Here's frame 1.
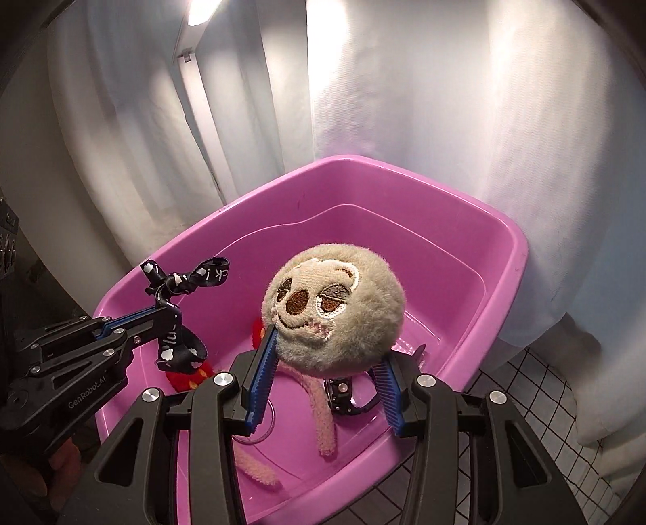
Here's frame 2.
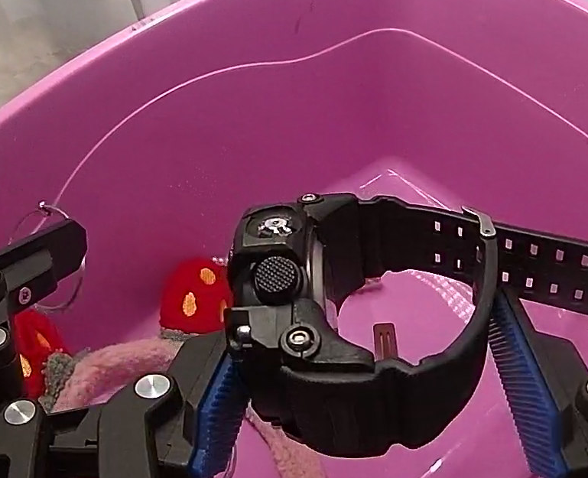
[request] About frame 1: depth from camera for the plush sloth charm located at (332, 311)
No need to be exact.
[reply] Around 9 cm.
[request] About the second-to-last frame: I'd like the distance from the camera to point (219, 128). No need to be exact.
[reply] Roughly 34 cm.
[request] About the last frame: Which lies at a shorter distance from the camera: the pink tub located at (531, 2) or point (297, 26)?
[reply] Closer: the pink tub located at (531, 2)
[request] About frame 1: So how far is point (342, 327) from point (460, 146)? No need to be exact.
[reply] That's roughly 26 cm.
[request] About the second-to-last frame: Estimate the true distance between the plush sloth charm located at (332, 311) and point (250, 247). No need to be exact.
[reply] Estimated: 20 cm.
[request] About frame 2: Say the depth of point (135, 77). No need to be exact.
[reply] 21 cm or so.
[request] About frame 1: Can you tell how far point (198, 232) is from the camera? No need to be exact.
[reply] 22 cm from the camera.
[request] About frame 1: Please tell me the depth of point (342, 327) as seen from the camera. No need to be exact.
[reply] Around 9 cm.
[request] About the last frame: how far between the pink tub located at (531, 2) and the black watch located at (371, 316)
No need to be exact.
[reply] Close to 21 cm.
